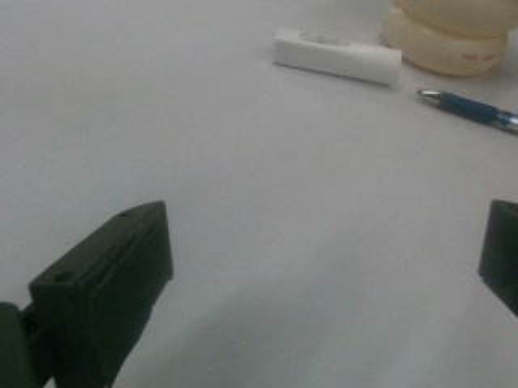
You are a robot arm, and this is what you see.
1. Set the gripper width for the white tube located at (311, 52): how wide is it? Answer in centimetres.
2.2
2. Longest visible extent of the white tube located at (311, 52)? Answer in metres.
0.086
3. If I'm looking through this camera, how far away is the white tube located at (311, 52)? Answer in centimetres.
24.2
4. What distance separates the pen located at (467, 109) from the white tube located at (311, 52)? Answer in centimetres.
11.3
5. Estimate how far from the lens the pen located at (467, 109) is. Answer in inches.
9.4
